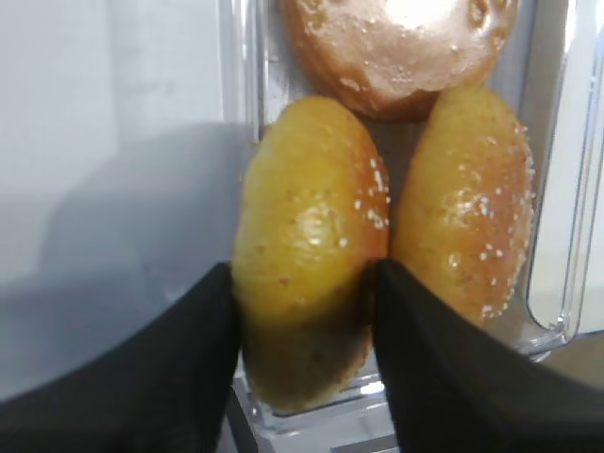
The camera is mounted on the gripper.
Quick question, how long is the sesame bun @ (308,227) in centimeters?
Answer: Around 8.5cm long.
Teleop here, how wide is the sesame bun @ (308,227) so I can set the jaws in centimeters?
Answer: Something like 3.3cm.
How much distance separates the camera from the sesame bun @ (308,227) in centimeters?
Answer: The camera is 10.4cm from the sesame bun @ (308,227).
